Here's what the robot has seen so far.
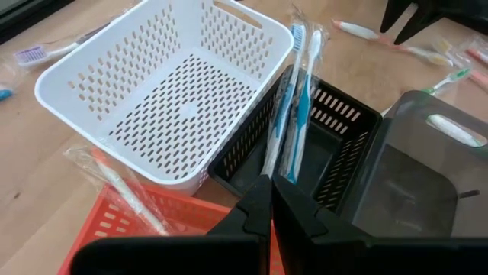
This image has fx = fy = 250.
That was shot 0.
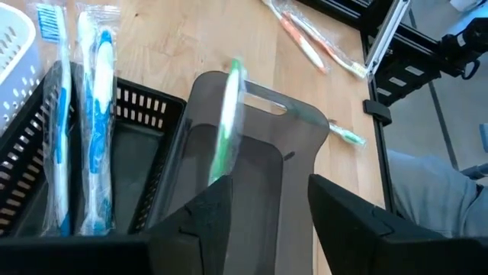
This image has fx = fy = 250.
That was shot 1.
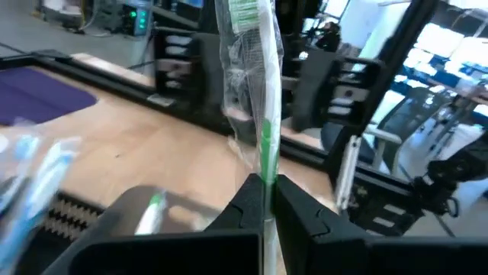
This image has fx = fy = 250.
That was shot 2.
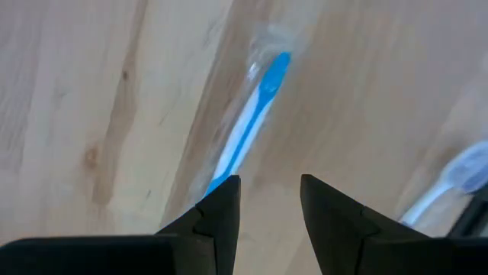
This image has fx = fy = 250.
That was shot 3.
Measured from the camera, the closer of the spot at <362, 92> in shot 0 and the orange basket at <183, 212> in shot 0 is the orange basket at <183, 212> in shot 0.
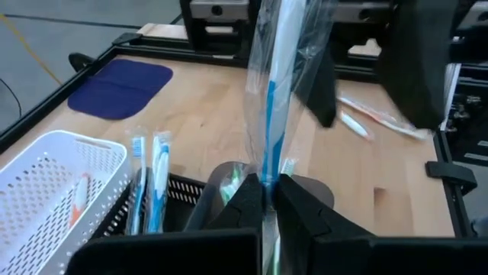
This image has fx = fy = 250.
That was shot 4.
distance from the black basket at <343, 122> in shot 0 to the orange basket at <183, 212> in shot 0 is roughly 196 mm
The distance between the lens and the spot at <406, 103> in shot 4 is 96 mm.
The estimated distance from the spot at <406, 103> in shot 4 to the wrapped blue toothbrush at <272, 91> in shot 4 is 53 mm.
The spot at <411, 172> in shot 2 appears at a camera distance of 3044 mm.
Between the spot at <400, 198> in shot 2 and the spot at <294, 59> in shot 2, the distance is 506 mm.
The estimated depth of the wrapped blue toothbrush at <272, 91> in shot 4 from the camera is 94 mm.
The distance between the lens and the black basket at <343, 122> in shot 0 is 279 mm.
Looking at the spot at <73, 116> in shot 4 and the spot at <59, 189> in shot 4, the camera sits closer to the spot at <59, 189> in shot 4.
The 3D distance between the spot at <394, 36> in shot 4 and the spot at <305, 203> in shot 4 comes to 97 mm.
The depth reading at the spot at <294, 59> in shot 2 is 195 mm.
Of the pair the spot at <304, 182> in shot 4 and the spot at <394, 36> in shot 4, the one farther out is the spot at <304, 182> in shot 4.
